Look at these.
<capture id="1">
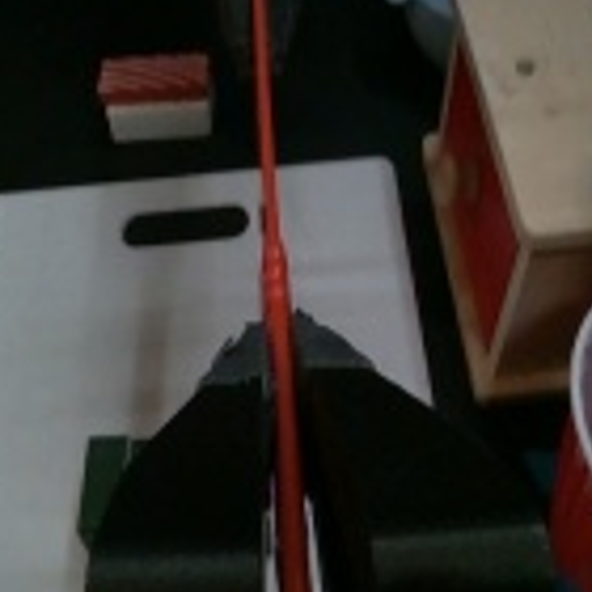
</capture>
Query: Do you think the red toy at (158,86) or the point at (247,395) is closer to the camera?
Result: the point at (247,395)
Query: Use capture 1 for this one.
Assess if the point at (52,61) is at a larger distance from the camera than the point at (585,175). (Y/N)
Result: Y
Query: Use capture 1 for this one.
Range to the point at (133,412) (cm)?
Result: 36.3 centimeters
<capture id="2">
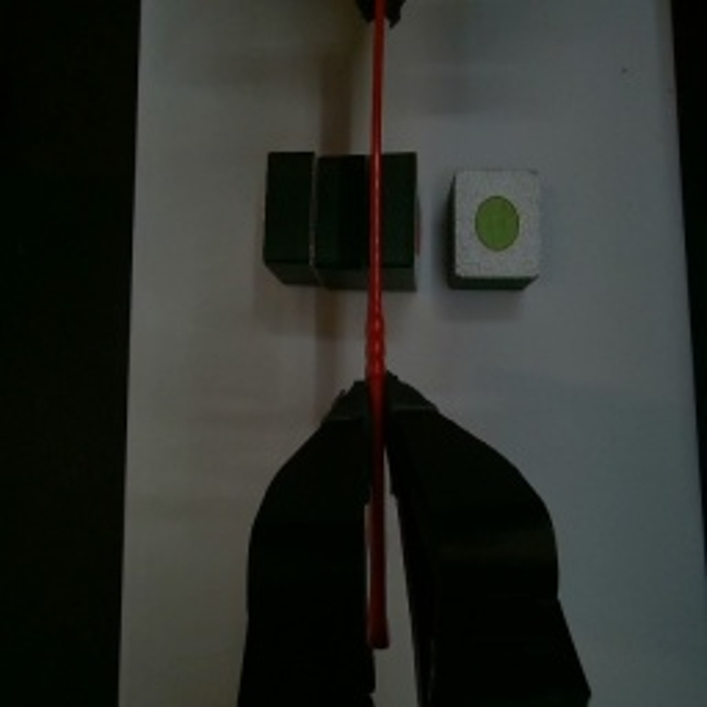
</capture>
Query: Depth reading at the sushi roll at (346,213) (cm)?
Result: 18.4 centimeters
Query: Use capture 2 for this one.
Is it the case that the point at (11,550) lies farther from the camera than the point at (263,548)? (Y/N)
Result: Y
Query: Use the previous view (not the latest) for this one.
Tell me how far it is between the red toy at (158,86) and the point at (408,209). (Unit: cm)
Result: 17.6 centimeters
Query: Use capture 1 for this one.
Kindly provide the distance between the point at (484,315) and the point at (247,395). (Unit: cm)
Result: 27.0 centimeters
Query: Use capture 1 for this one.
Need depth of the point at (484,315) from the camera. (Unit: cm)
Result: 35.2 centimeters
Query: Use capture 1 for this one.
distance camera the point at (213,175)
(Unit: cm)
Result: 44.5 centimeters
